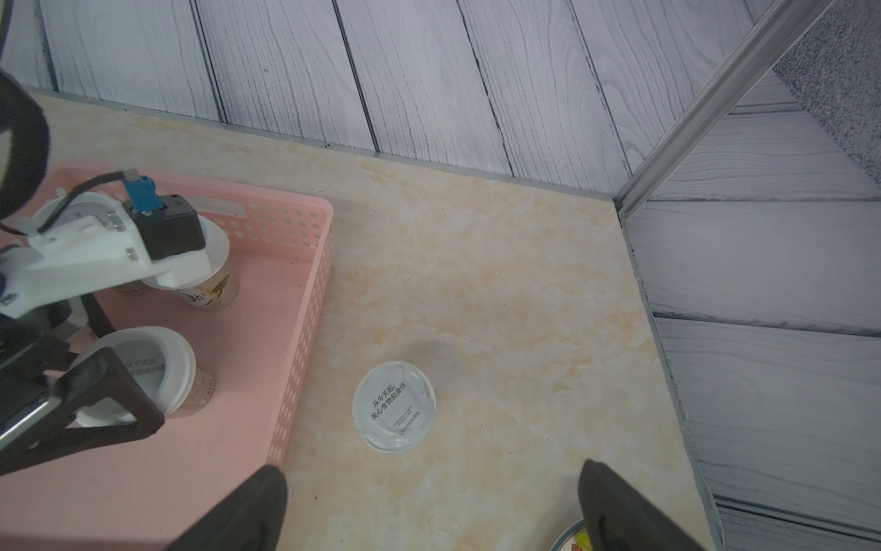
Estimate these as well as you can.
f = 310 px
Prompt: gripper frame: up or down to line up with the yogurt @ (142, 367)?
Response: Down.

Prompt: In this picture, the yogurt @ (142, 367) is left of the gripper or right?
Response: Left.

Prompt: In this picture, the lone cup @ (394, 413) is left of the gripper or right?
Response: Left.

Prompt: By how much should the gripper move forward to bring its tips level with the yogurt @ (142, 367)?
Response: 11.1 centimetres.

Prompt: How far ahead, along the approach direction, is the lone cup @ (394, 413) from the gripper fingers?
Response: 12.5 centimetres.

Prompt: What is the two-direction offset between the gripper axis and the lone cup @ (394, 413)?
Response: Left: 3.6 centimetres / down: 11.4 centimetres.

